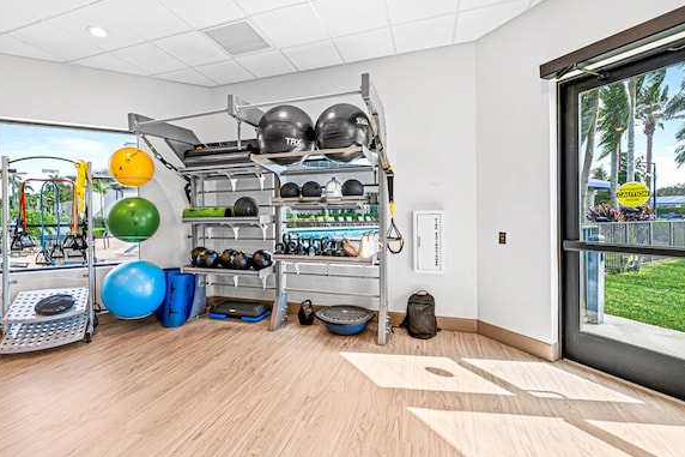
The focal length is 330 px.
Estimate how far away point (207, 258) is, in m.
4.11
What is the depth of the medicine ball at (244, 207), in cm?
403.9
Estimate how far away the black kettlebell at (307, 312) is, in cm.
405.5
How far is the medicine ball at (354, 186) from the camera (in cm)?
357.4
